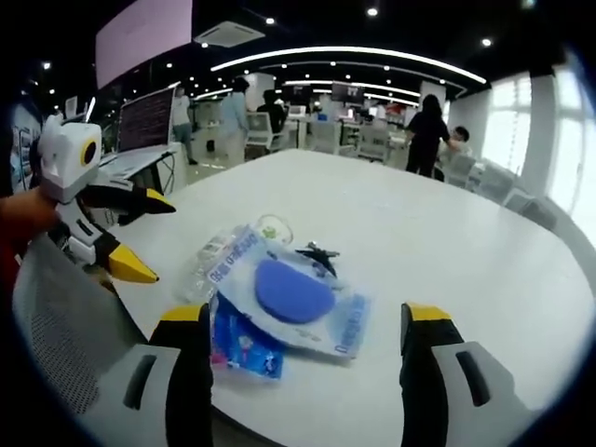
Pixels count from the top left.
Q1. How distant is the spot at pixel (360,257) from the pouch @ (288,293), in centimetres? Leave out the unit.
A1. 17.9

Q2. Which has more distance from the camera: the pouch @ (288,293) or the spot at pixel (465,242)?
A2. spot at pixel (465,242)

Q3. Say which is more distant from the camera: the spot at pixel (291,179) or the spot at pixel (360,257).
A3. spot at pixel (291,179)

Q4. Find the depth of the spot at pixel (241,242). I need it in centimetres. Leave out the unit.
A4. 27.0

